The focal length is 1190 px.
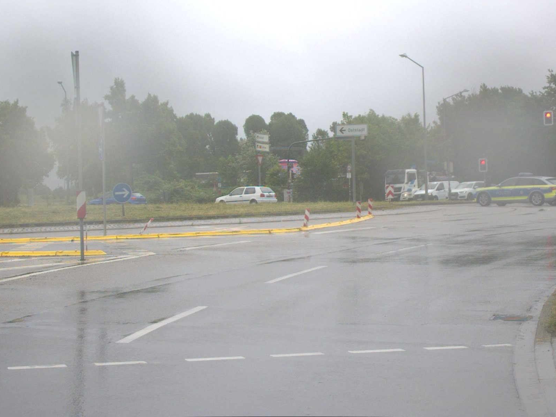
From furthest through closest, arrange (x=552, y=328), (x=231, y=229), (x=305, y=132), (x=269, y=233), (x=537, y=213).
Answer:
(x=537, y=213)
(x=305, y=132)
(x=231, y=229)
(x=269, y=233)
(x=552, y=328)

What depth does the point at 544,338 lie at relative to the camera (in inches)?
437

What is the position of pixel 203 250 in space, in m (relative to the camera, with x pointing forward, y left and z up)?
(23.35, 1.46, -0.82)

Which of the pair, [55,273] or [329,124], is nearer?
[55,273]

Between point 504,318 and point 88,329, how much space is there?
33.6 ft

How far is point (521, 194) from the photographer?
2283 inches

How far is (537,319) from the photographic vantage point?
13.1 meters

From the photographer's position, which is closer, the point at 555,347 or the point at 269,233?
the point at 555,347

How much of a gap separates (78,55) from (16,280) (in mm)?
5378

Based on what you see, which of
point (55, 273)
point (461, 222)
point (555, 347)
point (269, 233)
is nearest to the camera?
point (555, 347)

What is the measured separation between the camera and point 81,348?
21.3m

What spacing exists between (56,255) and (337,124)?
82.1ft

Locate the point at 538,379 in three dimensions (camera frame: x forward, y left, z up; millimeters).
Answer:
(9182, -2005, -1308)

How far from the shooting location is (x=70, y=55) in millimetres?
21243

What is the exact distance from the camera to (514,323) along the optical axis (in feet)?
41.5

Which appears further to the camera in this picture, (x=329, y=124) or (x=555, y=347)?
(x=329, y=124)

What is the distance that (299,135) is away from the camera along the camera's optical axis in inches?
1808

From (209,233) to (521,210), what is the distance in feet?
106

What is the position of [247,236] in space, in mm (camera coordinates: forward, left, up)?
(28172, 717, -663)

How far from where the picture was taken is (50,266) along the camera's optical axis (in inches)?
834

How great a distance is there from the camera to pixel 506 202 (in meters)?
58.4

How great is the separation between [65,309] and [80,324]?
1.27 ft

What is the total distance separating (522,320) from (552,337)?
1572 mm
